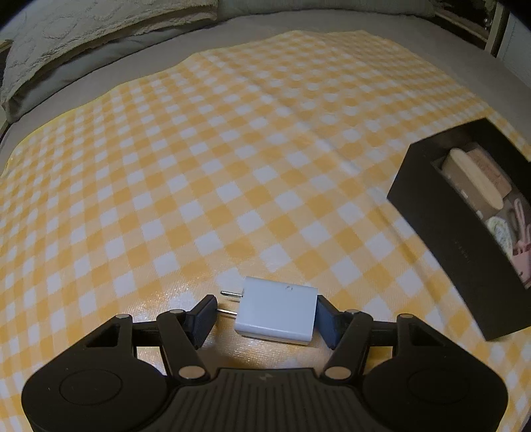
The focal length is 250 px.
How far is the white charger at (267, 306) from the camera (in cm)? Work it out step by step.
True span ≈ 3.5 cm
Endpoints: (262, 339), (271, 281)
Span in pixels = √((271 − 262)² + (339 − 281)²) = 59 px
Depth = focal length × true span ÷ span in pixels = 250 × 3.5 ÷ 59 = 14.8 cm
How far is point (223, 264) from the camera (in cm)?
18.9
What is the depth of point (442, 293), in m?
0.164
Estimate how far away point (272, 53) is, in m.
0.382
